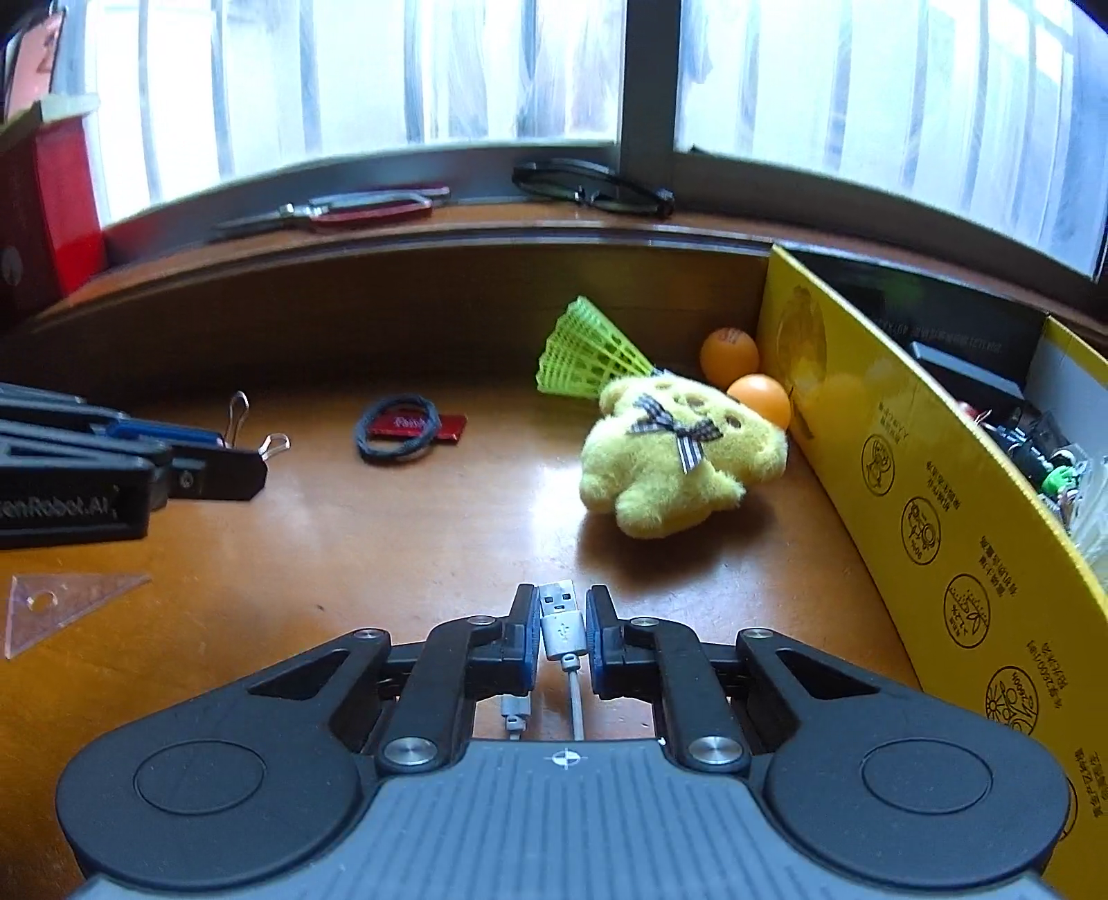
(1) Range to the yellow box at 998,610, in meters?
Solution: 0.128 meters
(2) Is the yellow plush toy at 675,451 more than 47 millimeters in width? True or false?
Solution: true
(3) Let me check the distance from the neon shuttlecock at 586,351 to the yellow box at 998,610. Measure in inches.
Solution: 9.8 inches
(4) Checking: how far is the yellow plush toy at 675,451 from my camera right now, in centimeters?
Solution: 21.7 centimeters
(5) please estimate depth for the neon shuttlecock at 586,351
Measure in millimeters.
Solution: 299 millimeters
